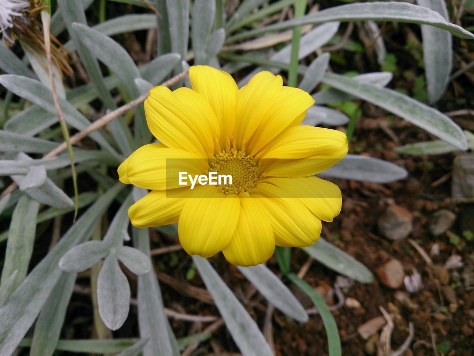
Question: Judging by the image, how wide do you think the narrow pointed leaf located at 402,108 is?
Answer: 0.9 cm

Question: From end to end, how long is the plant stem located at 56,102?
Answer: 7.4 cm

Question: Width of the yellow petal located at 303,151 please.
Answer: 1.6 cm

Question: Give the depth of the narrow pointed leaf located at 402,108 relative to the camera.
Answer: 21.6 cm

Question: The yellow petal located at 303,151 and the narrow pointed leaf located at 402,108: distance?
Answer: 8.2 cm

